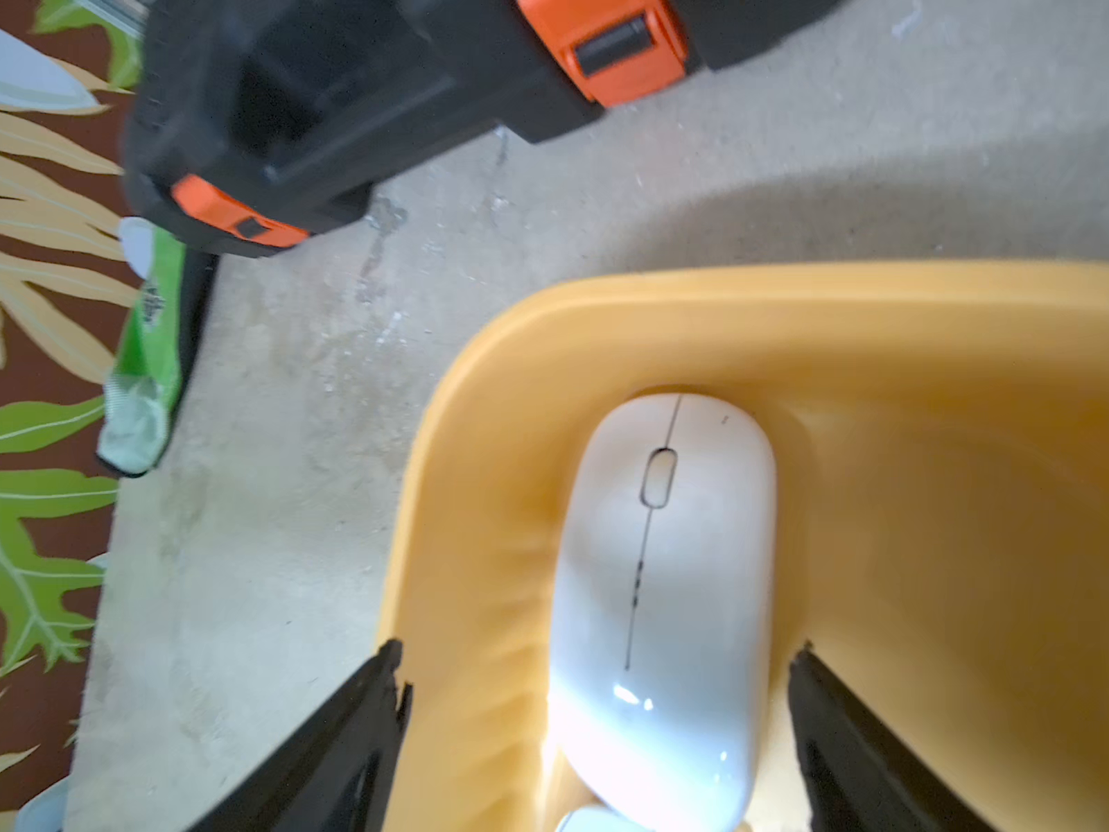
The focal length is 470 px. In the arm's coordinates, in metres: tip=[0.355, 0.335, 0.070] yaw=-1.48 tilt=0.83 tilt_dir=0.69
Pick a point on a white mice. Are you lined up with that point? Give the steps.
White mice: pixel (666, 559)
Spot straight below the gripper: (638, 653)
Error right in the image ≈ 0.007 m
Error up in the image ≈ 0.020 m
Image right, in the arm's axes = (cos(yaw), sin(yaw)) = (cos(-1.48), sin(-1.48)) = (0.091, -0.996)
Image up, in the arm's axes = (-sin(yaw), cos(yaw)) = (0.996, 0.091)
Move = error right · image right + error up · image up = 0.007 · (0.091, -0.996) + 0.020 · (0.996, 0.091) = (0.021, -0.005) m
Target = tip + move = (0.355, 0.335) + (0.021, -0.005) = (0.376, 0.330) m
Length of the move = √(0.021² + (-0.005)²) = 0.022 m
Lined up (within 0.02 m)? 0.022 ≥ 0.02, so no
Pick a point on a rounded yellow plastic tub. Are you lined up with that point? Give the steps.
Rounded yellow plastic tub: pixel (1035, 532)
Spot straight below the gripper: (638, 653)
Error right in the image ≈ 0.083 m
Error up in the image ≈ 0.028 m
Image right, in the arm's axes = (cos(yaw), sin(yaw)) = (cos(-1.48), sin(-1.48)) = (0.091, -0.996)
Image up, in the arm's axes = (-sin(yaw), cos(yaw)) = (0.996, 0.091)
Move = error right · image right + error up · image up = 0.083 · (0.091, -0.996) + 0.028 · (0.996, 0.091) = (0.035, -0.080) m
Target = tip + move = (0.355, 0.335) + (0.035, -0.080) = (0.390, 0.255) m
Length of the move = √(0.035² + (-0.080)²) = 0.087 m
Lined up (within 0.02 m)? 0.087 ≥ 0.02, so no
